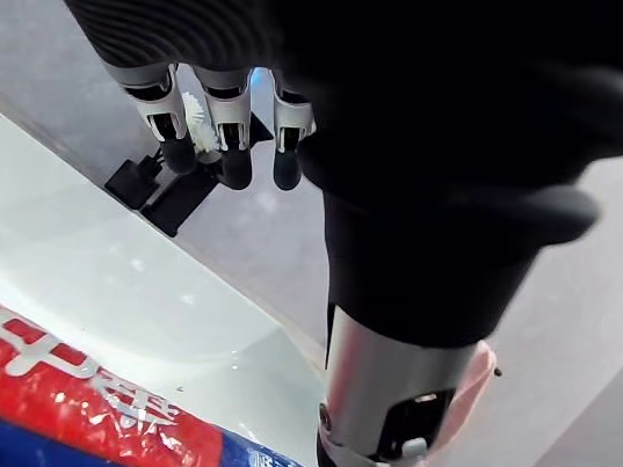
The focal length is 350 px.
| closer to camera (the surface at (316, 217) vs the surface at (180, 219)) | The surface at (180, 219) |
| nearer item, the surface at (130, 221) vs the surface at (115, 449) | The surface at (115, 449) |
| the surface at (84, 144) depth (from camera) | 0.417 metres |
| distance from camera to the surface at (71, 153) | 0.414 metres |
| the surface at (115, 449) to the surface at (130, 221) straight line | 0.339 metres |
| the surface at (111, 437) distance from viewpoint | 0.070 metres |
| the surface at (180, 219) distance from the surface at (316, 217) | 0.216 metres |
